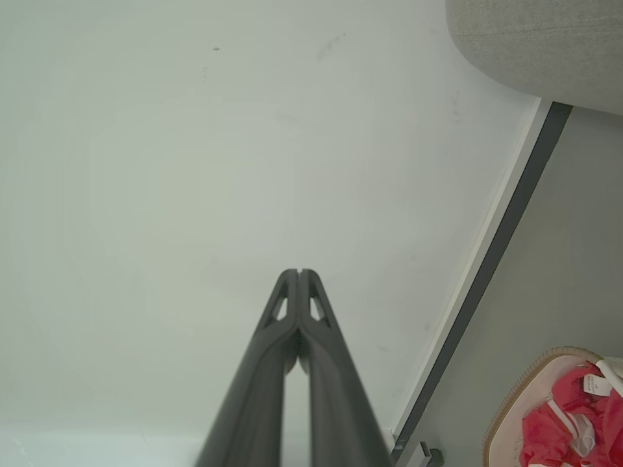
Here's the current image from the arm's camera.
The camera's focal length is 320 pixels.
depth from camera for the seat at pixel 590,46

20.2 cm

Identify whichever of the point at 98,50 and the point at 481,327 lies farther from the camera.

the point at 481,327

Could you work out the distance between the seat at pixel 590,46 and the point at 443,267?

54.0 cm

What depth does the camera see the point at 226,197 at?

57.6 cm

